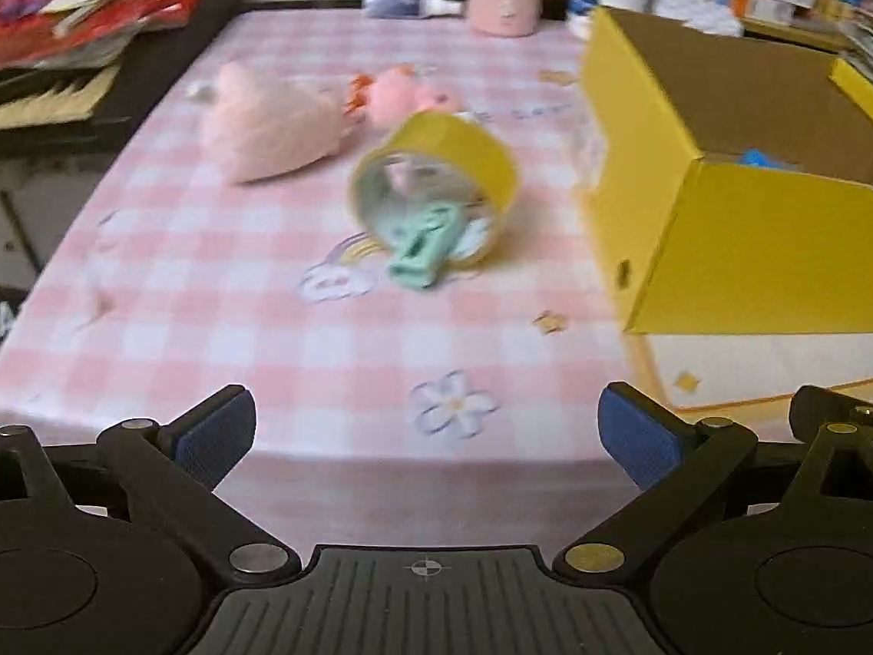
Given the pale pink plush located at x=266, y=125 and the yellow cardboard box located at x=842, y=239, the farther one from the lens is the pale pink plush.
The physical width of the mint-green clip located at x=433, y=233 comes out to 2.7 cm.
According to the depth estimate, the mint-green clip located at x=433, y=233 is 32.7 cm from the camera.
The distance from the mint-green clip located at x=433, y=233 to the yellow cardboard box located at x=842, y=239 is 23.3 cm.
